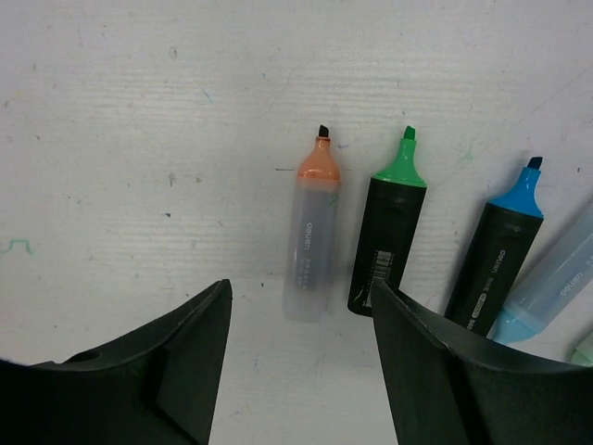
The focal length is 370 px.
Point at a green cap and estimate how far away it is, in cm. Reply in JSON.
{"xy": [402, 171], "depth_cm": 17.4}
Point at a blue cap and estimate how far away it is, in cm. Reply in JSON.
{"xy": [520, 198], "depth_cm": 17.2}
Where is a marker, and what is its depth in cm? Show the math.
Location: (511, 220)
Edge pixels: (476, 230), (526, 254)
Apparent span = √((526 − 476)² + (254 − 230)²) = 55 px
Real span ≈ 2.6 cm
Distance from the camera = focal length × real span / apparent span = 370 × 2.6 / 55 = 17.5 cm
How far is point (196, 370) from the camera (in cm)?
9.9
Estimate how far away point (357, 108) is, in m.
0.182
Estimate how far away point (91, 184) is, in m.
0.205
